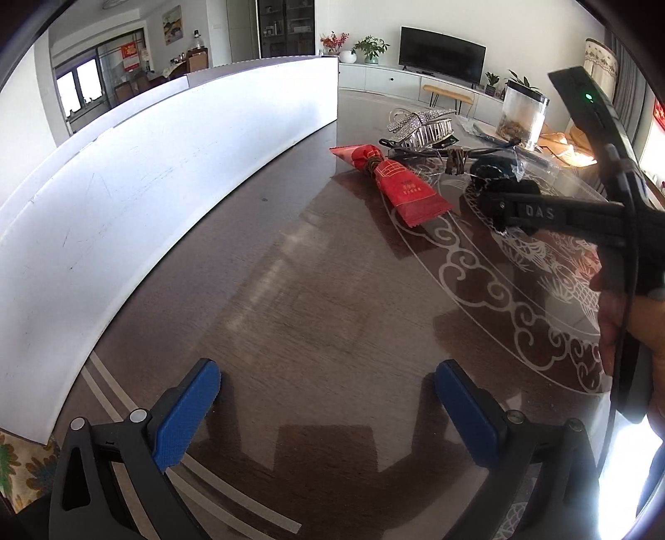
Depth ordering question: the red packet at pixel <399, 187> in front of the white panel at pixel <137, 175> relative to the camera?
Nope

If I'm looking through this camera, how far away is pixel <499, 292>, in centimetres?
About 14.0 centimetres from the camera.

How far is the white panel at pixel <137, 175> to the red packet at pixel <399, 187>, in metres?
~0.169 metres

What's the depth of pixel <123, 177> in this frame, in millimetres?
I'd say 100 millimetres.

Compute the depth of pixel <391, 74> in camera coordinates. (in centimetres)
188.5 centimetres or so.

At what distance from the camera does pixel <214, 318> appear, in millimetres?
Around 131 millimetres.

